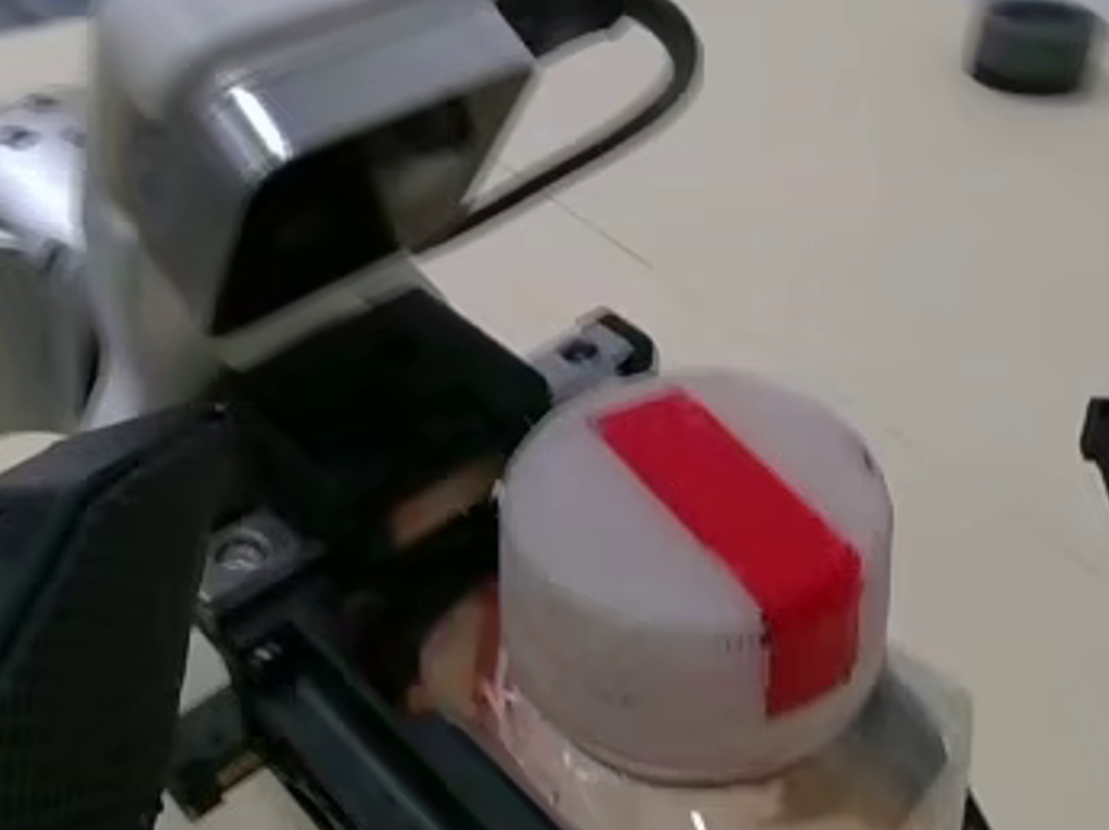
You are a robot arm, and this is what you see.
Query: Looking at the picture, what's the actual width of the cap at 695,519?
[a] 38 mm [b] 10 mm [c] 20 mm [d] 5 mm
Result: a
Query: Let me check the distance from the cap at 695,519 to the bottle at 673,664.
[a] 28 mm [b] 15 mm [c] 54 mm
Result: b
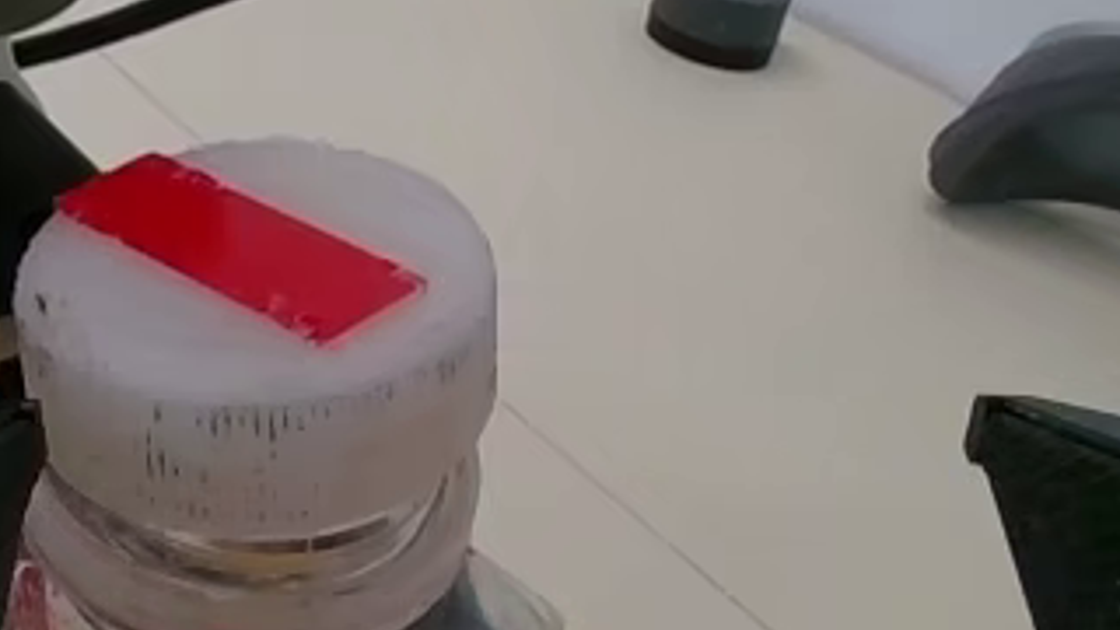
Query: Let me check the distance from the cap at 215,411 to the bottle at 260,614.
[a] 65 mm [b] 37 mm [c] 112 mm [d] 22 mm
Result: d
